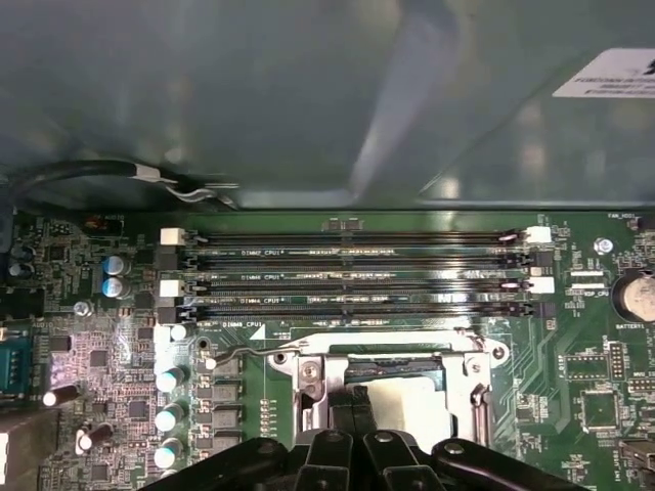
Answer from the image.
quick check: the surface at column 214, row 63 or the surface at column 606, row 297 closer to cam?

surface at column 214, row 63

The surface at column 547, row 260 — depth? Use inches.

6.5

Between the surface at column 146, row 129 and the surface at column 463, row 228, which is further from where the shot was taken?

surface at column 463, row 228

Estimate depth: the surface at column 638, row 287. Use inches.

6.9

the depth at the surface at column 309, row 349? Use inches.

6.7

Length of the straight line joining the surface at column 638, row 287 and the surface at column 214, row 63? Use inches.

7.7

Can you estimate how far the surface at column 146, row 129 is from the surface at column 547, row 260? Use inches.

6.0

